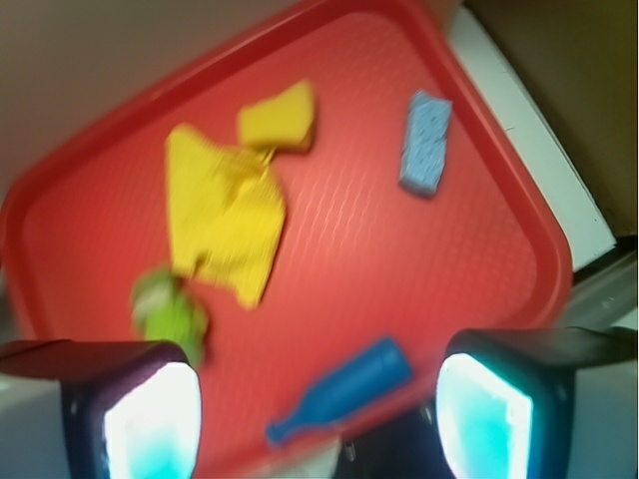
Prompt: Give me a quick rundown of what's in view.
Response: A red tray holds a crumpled yellow cloth, a small yellow block, a light blue block, a blue bottle-shaped item and a green object. Two dark gripper fingers with bright, cyan-tinted inner faces come in at the bottom corners.

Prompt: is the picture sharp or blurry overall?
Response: Somewhat blurry

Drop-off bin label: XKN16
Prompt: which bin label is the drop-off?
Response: XKN16

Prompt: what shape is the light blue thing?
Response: It's a narrow rectangular block.

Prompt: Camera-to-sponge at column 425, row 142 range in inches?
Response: 8.6 inches

